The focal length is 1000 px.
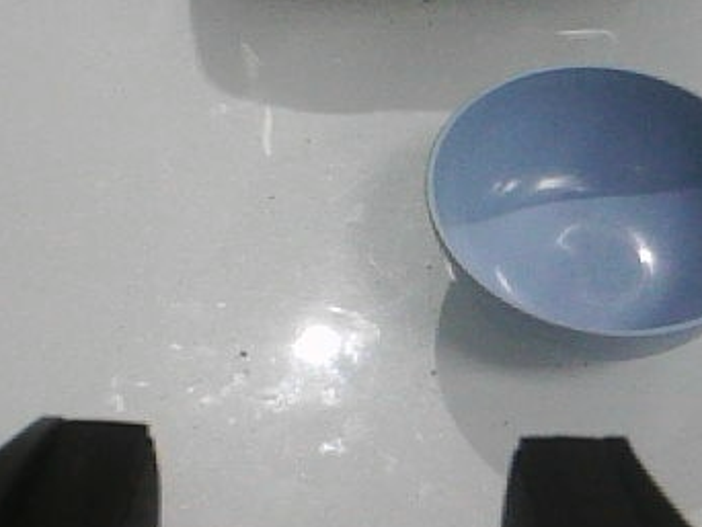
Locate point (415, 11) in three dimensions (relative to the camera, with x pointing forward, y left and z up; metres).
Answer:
(0.530, -0.034, 0.133)

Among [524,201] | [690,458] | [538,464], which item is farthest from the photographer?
[524,201]

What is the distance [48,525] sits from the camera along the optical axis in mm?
96

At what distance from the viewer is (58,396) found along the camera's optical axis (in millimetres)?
401

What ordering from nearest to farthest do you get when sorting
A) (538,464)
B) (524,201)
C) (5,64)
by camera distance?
1. (538,464)
2. (524,201)
3. (5,64)

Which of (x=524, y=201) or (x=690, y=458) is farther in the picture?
(x=524, y=201)

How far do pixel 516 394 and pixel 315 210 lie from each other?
0.410 feet

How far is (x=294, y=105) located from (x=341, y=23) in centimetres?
6.2

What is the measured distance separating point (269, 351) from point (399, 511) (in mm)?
86

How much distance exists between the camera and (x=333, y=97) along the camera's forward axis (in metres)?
0.49

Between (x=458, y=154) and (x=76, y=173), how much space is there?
180 mm

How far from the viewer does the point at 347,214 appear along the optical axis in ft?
1.49

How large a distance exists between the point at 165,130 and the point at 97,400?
0.480 ft

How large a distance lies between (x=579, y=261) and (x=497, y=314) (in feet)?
0.21

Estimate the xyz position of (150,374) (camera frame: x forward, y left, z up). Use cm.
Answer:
(40.7, 8.1, -4.5)

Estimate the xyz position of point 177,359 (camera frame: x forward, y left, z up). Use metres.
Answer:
(0.410, 0.071, -0.039)

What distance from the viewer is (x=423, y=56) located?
511 mm

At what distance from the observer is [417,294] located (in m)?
0.43

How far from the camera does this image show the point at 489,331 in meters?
0.42

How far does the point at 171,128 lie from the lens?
19.12 inches

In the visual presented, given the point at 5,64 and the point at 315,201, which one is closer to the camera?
the point at 315,201

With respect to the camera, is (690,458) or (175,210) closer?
(690,458)

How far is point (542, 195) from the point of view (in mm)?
445
